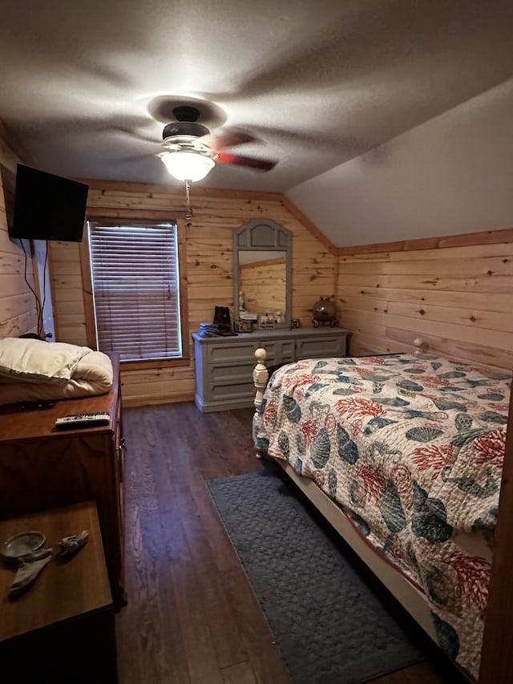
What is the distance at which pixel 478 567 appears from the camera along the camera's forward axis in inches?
46.3

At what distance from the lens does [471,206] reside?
2.72 meters

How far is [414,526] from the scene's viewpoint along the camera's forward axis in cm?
137

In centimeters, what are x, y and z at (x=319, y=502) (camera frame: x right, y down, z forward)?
(34, 88, 213)

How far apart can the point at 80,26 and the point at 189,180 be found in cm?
108

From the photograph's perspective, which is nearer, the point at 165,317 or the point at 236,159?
the point at 236,159

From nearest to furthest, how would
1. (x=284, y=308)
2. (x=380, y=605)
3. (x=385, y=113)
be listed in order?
1. (x=380, y=605)
2. (x=385, y=113)
3. (x=284, y=308)

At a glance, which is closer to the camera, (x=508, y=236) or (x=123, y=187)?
(x=508, y=236)

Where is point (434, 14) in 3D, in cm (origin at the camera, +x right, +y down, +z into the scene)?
(60, -111, 132)

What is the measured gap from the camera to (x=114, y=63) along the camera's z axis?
5.42 feet

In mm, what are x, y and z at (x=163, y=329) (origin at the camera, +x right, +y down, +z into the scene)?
(-1010, -131, 4262)

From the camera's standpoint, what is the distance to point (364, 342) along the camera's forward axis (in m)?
4.34

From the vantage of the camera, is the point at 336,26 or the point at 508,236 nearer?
the point at 336,26

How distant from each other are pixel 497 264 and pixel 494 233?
0.22m

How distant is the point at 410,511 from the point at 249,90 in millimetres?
1986

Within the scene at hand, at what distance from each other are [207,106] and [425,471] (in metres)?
2.04

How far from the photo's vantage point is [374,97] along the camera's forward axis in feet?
6.42

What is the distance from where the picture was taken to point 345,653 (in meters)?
1.50

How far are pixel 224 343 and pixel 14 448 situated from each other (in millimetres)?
2678

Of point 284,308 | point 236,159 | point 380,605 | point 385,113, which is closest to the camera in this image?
point 380,605

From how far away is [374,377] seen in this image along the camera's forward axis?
253cm

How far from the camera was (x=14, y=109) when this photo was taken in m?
2.10

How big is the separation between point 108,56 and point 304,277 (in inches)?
131
